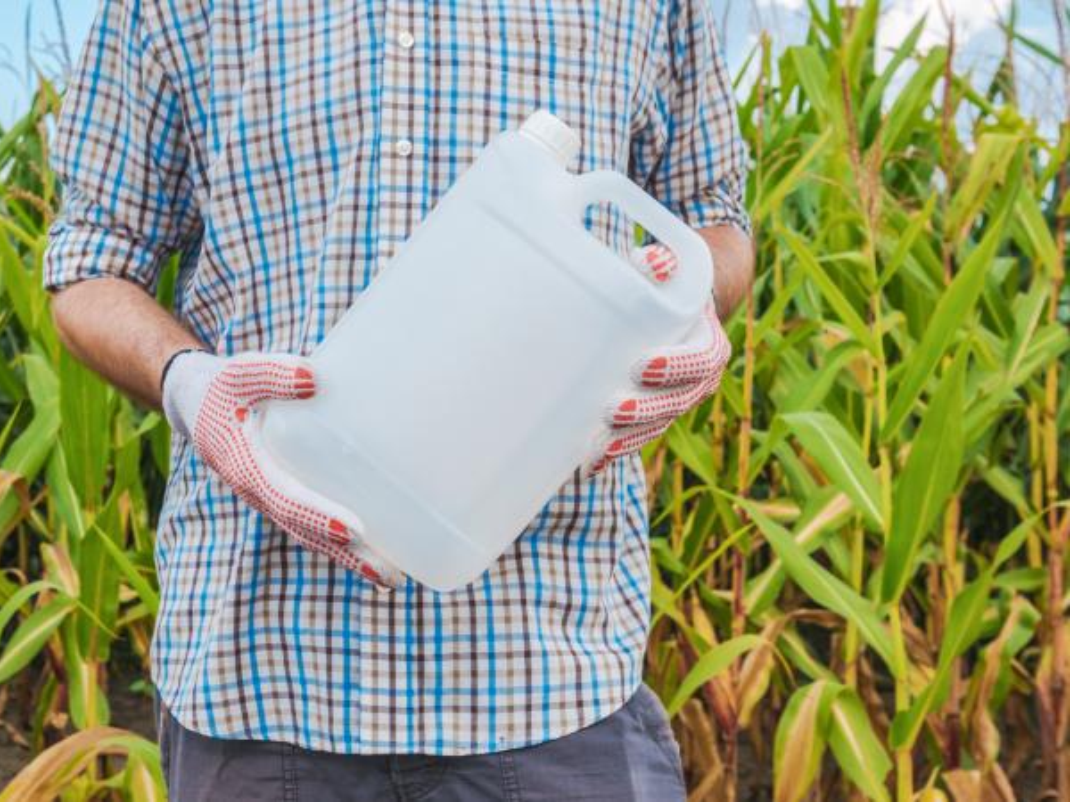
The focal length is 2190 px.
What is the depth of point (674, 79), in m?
1.733
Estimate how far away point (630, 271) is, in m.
1.329
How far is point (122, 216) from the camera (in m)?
1.668
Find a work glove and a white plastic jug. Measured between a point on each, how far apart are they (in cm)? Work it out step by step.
Work glove: at (245, 458), depth ≈ 136.9 cm
White plastic jug: at (485, 357), depth ≈ 133.5 cm
Offset across the image ≈ 16.1 cm
Depth offset = 136.9 - 133.5 = 3.4 cm
Straight-line distance = sqrt(offset across the image^2 + depth offset^2) = sqrt(16.1^2 + 3.4^2) = 16.5 cm
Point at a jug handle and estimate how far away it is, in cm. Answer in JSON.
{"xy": [660, 227], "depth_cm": 136.8}
